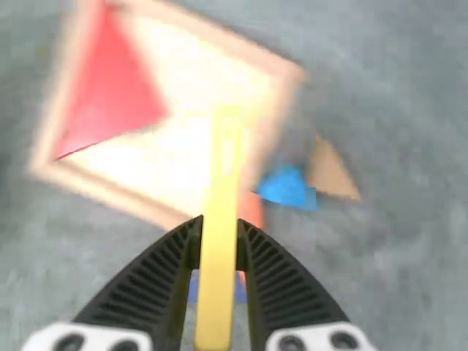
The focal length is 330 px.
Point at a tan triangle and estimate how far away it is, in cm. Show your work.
Position in the image: (329, 172)
Endpoints: (308, 184), (343, 163)
Size in the image = sqrt((343 - 308)^2 + (184 - 163)^2) = 41 px
Real size ≈ 2.6 cm
Depth = focal length * real size / size in the image = 330 * 2.6 / 41 = 20.9 cm
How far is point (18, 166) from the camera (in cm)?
20.2
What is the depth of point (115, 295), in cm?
8.7
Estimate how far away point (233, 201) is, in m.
0.112
